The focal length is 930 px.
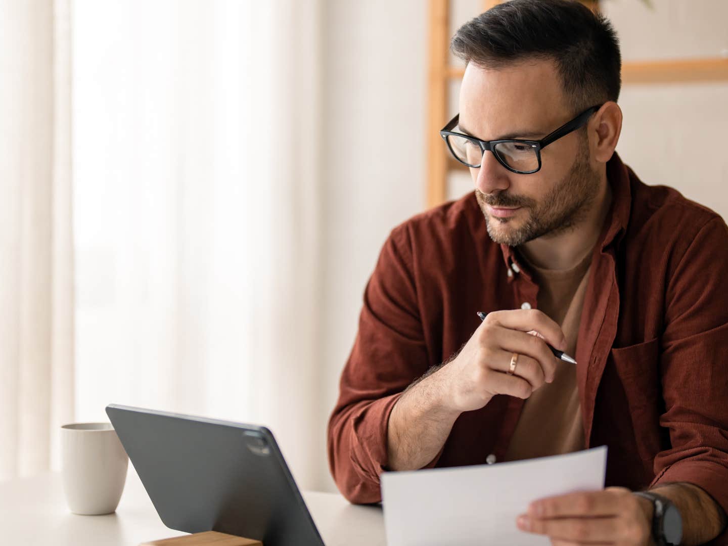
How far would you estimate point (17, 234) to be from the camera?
172 centimetres

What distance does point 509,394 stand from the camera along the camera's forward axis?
1078 mm

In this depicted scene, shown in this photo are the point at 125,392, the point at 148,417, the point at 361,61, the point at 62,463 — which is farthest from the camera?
the point at 361,61

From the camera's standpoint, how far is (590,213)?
1500mm

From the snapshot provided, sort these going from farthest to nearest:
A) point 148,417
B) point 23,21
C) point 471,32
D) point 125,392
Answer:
1. point 125,392
2. point 23,21
3. point 471,32
4. point 148,417

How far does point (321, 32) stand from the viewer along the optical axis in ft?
10.3

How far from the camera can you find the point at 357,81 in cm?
316

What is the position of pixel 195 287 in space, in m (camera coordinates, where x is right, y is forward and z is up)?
(-0.45, 2.49, -0.04)

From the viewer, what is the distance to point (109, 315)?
7.04 ft

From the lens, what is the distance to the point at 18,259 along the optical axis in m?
1.72

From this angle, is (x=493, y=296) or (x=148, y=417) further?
(x=493, y=296)

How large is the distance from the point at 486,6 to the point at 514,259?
1147 mm

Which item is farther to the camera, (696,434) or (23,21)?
(23,21)

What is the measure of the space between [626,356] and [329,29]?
213 cm

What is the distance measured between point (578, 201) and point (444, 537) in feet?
2.45

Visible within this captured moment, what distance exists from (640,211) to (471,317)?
1.04ft

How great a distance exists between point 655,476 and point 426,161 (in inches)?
57.3

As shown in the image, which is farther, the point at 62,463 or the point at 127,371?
the point at 127,371

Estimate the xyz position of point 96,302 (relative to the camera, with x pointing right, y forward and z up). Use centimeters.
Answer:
(-60, 211, -7)

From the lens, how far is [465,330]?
4.90 ft

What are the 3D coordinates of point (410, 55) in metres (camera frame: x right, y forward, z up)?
(0.15, 3.09, 0.72)

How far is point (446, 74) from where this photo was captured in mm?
2459

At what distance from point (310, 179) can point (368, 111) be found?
0.33 metres
